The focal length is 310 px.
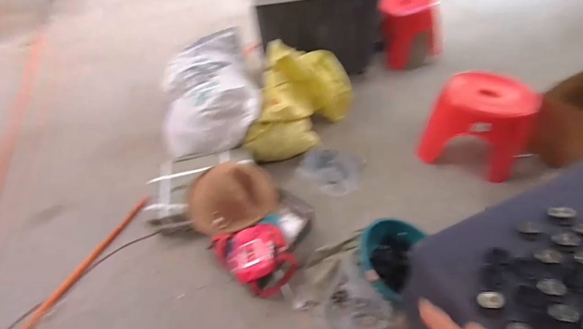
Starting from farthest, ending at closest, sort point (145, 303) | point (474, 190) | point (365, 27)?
point (365, 27)
point (474, 190)
point (145, 303)

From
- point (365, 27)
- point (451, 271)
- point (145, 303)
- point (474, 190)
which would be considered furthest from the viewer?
point (365, 27)

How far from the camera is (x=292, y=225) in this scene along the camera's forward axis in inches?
38.94

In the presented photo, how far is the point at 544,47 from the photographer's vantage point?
63.15 inches

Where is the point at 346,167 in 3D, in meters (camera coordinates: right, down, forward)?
(0.203, 0.009, 1.169)

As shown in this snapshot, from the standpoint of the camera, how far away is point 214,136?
3.713 feet

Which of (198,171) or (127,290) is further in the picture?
(198,171)

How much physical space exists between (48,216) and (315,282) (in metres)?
1.014

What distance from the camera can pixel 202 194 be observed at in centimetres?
97.3

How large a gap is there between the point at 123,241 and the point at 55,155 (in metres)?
0.860

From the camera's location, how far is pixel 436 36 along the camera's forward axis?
159.6 centimetres

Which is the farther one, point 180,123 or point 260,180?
point 180,123

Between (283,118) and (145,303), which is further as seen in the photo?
(283,118)

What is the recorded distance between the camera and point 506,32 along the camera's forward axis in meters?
1.813

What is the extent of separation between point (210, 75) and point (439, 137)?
90.3 cm

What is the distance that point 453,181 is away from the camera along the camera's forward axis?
1.093 m

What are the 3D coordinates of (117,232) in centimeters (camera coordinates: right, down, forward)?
(-61.0, 23.9, 110.3)

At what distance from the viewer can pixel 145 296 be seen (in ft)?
3.183

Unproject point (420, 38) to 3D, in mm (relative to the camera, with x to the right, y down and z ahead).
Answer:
(654, -635, 1587)

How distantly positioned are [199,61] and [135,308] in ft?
3.229

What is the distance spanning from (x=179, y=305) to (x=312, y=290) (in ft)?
1.373

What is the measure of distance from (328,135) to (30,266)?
119.6 cm

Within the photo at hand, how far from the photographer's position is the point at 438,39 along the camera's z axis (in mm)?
1604
